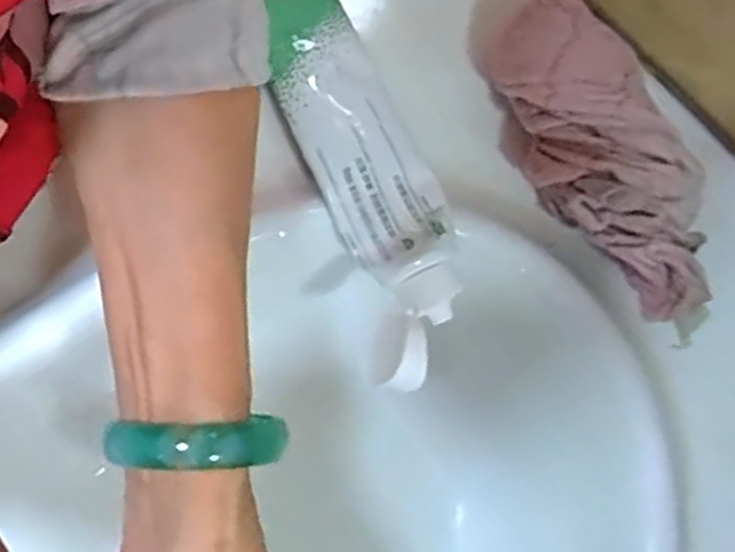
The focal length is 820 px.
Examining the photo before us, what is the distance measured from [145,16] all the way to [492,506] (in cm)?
30.8

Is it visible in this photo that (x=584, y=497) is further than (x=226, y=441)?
Yes

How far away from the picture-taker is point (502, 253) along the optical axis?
0.422 metres

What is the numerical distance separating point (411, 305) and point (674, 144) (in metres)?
0.141

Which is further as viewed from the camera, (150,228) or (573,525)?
(573,525)

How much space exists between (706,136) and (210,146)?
0.306m

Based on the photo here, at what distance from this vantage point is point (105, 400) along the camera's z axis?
15.85 inches

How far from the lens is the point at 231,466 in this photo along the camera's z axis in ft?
0.900

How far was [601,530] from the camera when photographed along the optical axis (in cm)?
42.2

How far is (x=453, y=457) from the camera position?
454 mm

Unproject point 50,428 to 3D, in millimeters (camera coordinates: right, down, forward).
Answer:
(-154, 75, 393)

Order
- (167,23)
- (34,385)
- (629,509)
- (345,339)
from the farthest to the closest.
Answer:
1. (345,339)
2. (629,509)
3. (34,385)
4. (167,23)

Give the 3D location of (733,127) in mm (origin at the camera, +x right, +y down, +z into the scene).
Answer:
(193, -80, 460)

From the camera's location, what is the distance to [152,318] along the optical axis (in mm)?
273

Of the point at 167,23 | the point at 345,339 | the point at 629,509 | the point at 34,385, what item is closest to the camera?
the point at 167,23

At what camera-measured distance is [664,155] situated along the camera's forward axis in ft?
1.287

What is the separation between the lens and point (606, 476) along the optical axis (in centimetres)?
41.9

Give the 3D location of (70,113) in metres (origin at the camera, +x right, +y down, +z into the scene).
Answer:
(-0.105, -0.057, 0.276)

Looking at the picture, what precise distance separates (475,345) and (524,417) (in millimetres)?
42

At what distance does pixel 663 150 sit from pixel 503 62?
8.4 cm

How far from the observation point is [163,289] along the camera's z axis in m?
0.270

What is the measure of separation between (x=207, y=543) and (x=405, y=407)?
21.1cm

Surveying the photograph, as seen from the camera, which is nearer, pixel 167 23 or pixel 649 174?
pixel 167 23
